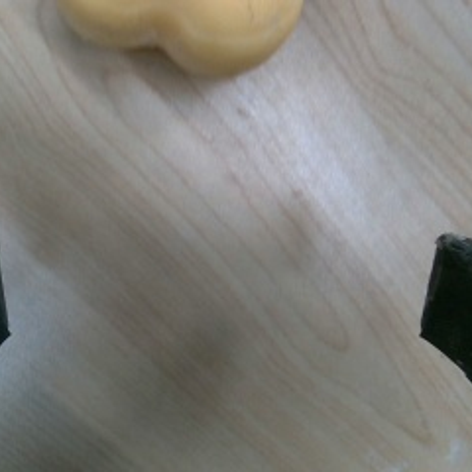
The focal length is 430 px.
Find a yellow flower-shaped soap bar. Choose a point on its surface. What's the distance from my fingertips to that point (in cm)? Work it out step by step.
Where the fingertips would meet: at (223, 260), depth: about 11.2 cm
Yellow flower-shaped soap bar: at (217, 34), depth: about 8.2 cm
Forward = object depth - fingertip depth = 8.2 - 11.2 = -3.0 cm
Right of the fingertips: about -0.4 cm
Down from the fingertips: about -4.5 cm
Straight-line distance = sqrt(forward^2 + right^2 + down^2) = sqrt((-3.0)^2 + (-0.4)^2 + (-4.5)^2) = 5.4 cm
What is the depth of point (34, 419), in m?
0.121
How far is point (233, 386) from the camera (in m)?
0.127
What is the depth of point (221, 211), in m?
0.116
